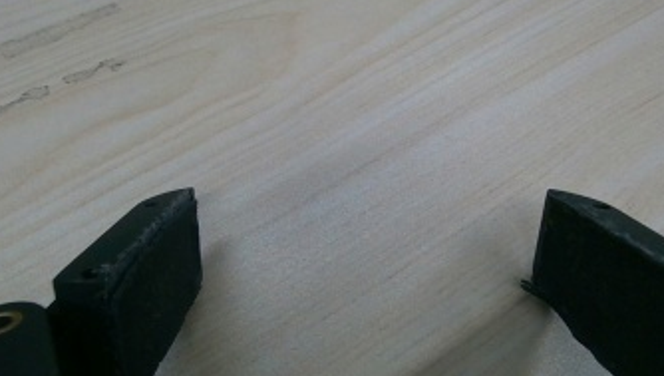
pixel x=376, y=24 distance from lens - 15 cm
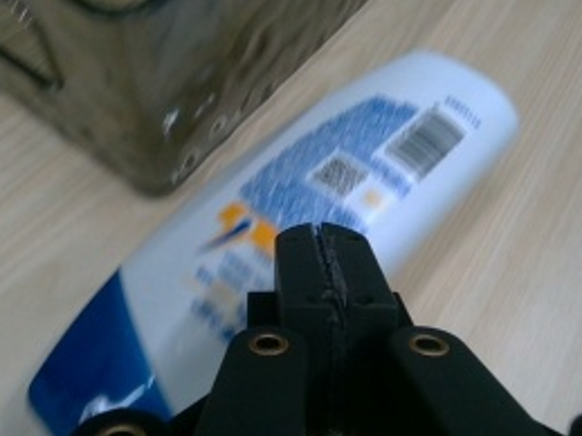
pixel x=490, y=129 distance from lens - 17 cm
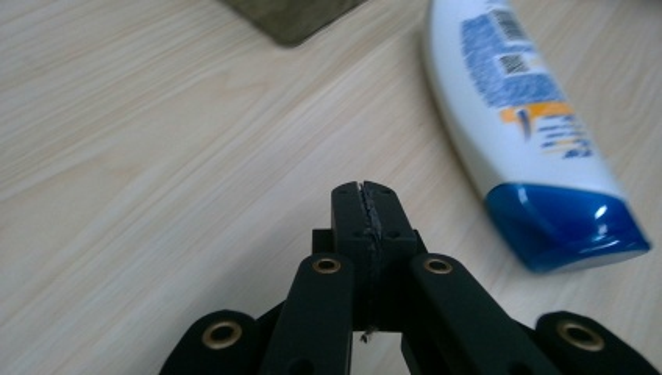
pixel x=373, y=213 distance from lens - 9 cm
